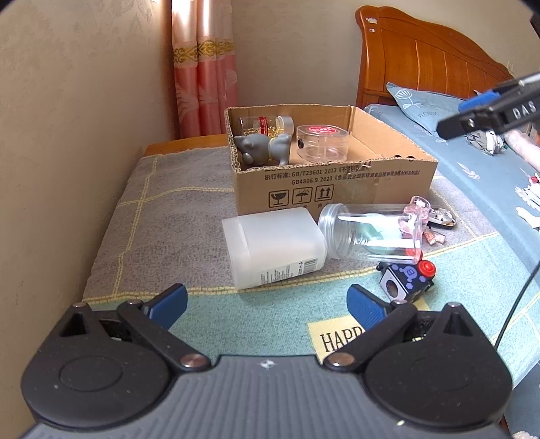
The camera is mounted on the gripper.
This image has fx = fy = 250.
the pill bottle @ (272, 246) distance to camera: 205 mm
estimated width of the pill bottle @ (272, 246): 82 mm
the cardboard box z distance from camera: 246 mm
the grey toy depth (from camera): 312 mm
